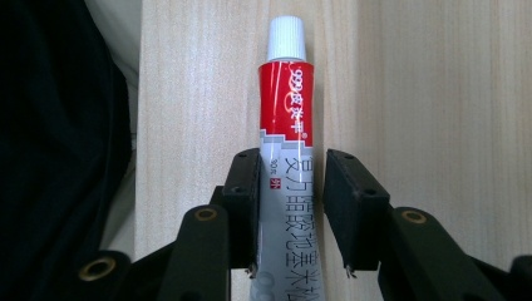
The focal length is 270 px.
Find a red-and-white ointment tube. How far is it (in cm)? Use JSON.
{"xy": [289, 280], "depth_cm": 9.7}
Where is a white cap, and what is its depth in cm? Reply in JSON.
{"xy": [286, 33], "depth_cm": 10.2}
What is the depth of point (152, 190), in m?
0.12
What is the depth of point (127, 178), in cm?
21.0
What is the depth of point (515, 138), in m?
0.11
